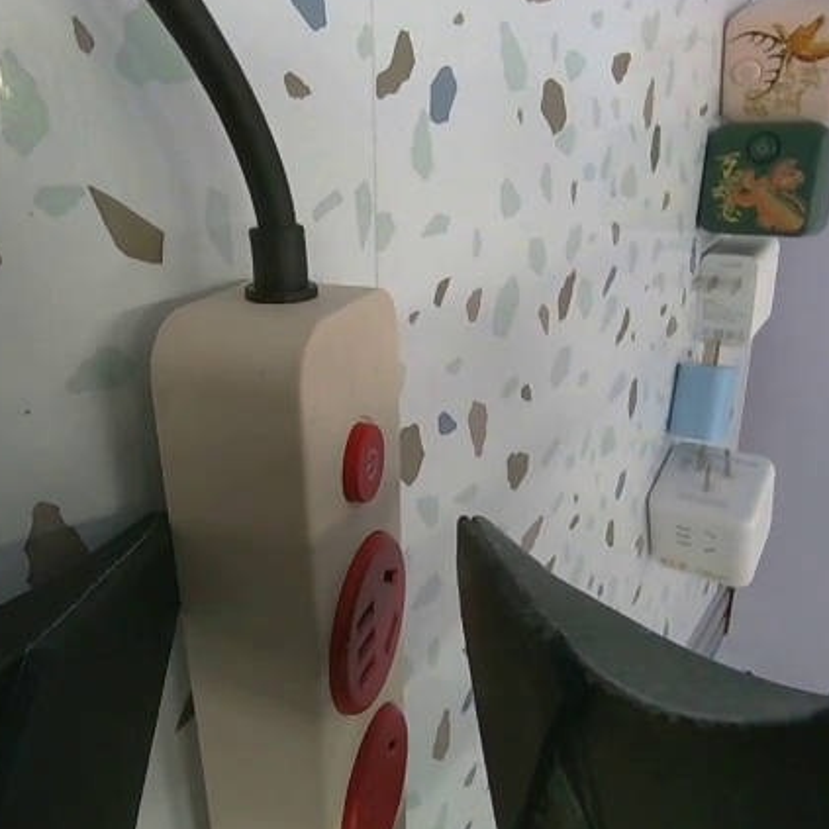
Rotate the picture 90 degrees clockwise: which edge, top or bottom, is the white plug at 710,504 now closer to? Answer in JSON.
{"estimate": "bottom"}
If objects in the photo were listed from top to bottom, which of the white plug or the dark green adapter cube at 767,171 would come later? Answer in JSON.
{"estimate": "the white plug"}
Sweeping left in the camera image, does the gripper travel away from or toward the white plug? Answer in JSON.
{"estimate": "away from"}
